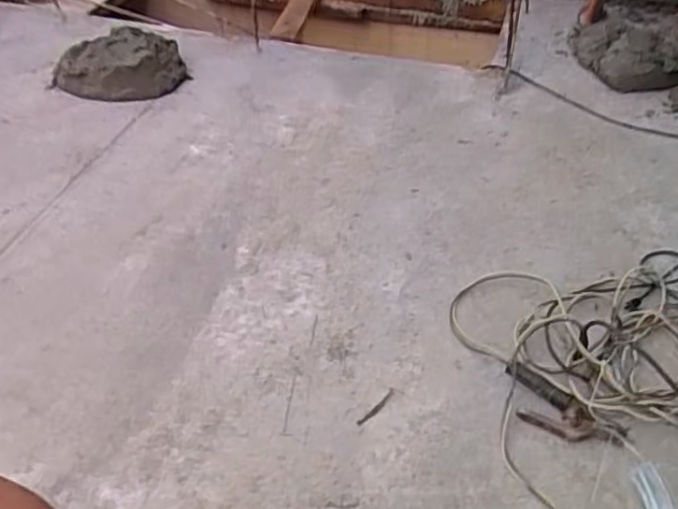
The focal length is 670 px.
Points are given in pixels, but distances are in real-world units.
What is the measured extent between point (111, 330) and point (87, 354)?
0.067 metres

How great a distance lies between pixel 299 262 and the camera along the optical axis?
1.509 metres

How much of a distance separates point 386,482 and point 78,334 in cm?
69.3

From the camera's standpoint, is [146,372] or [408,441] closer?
[408,441]

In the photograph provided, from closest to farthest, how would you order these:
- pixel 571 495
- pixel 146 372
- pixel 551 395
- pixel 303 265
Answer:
pixel 571 495 → pixel 551 395 → pixel 146 372 → pixel 303 265

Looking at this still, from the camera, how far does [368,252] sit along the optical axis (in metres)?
1.530

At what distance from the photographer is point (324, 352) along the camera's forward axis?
4.301 ft

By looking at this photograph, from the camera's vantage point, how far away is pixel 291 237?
1.613 m

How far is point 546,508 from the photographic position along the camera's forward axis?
3.397 feet

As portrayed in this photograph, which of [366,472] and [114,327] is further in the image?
[114,327]

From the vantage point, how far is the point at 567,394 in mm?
1169

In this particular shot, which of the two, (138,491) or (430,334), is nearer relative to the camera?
(138,491)

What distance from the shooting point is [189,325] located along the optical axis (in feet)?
4.560

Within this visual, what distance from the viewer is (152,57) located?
2338 millimetres

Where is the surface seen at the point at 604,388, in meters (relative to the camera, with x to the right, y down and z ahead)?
(0.478, 0.242, 1.151)

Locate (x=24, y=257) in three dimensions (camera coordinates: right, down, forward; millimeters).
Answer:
(-707, 11, 1605)

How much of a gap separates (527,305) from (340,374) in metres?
0.429

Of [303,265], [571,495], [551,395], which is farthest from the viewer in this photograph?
[303,265]

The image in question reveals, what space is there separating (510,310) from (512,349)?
133 mm

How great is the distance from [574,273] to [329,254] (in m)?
0.557

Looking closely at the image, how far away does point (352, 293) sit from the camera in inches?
55.98

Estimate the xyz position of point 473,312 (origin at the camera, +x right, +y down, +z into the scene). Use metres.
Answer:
(0.281, 0.123, 1.367)

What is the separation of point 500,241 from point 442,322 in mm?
316
